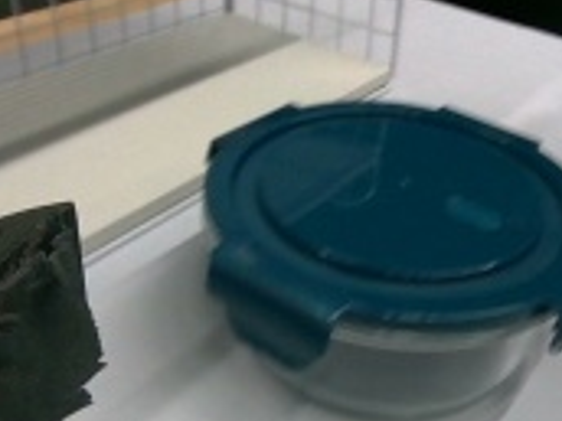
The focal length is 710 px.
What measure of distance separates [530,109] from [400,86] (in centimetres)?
9.4

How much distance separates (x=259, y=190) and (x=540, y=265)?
0.338 feet

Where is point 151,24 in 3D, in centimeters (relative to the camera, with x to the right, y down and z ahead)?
(-9.4, -13.9, 54.3)

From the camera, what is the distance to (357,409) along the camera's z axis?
26.1 cm

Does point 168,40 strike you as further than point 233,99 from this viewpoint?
Yes

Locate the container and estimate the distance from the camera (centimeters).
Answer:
(403, 246), 23.5 centimeters

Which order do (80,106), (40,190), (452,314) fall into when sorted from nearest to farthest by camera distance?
1. (452,314)
2. (40,190)
3. (80,106)

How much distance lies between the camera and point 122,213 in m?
0.341

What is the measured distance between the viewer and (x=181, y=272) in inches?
12.91

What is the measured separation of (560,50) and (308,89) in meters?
0.257

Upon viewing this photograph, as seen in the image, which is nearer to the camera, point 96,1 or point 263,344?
point 263,344

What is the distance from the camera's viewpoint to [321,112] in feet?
1.025

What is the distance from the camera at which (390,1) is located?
0.646m

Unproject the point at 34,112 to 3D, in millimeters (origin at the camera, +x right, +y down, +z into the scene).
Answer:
(-138, -55, 419)

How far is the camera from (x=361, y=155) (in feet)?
0.933

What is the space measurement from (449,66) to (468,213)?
1.031 feet

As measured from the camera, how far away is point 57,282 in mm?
85

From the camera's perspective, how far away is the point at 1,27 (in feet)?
1.703
